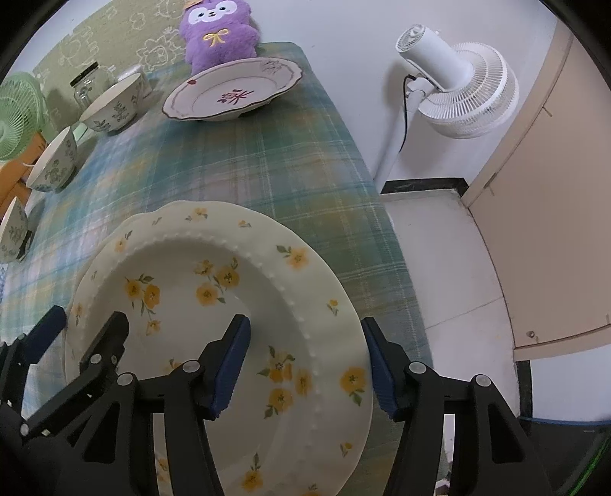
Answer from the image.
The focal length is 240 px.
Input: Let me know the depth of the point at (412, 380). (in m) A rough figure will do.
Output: About 0.07 m.
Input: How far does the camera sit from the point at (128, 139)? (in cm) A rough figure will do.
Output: It's about 23 cm away.
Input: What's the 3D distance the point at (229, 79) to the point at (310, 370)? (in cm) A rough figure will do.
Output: It's about 36 cm.
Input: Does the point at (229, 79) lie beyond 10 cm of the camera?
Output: Yes
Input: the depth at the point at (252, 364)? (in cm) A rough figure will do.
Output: That's 12 cm.
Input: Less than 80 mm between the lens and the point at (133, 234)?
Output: No
